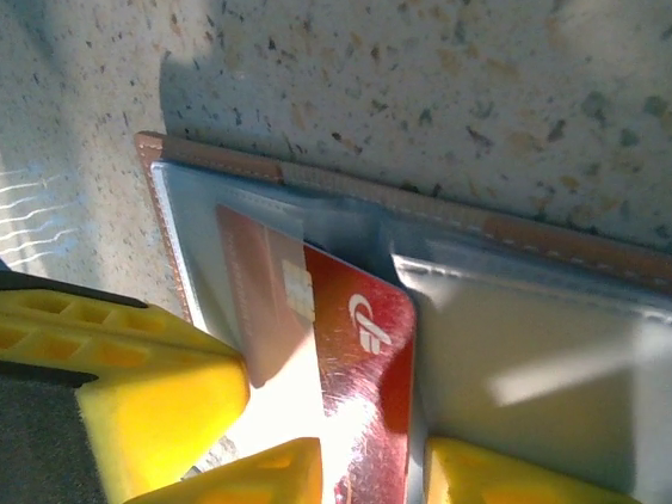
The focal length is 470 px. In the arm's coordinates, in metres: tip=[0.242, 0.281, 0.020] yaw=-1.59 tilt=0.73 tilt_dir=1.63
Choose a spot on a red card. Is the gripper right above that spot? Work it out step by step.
Red card: pixel (355, 342)
Spot straight below the gripper: (380, 454)
Gap right in the image ≈ -0.006 m
Gap up in the image ≈ 0.026 m
Image right, in the arm's axes = (cos(yaw), sin(yaw)) = (cos(-1.59), sin(-1.59)) = (-0.019, -1.000)
Image up, in the arm's axes = (-sin(yaw), cos(yaw)) = (1.000, -0.019)
Move = gap right × image right + gap up × image up = -0.006 × (-0.019, -1.000) + 0.026 × (1.000, -0.019) = (0.026, 0.006) m
Target = tip + move = (0.242, 0.281) + (0.026, 0.006) = (0.268, 0.287) m
Length of the move = √(0.026² + 0.006²) = 0.027 m
Lined up (within 0.02 m)? 0.027 ≥ 0.02, so no
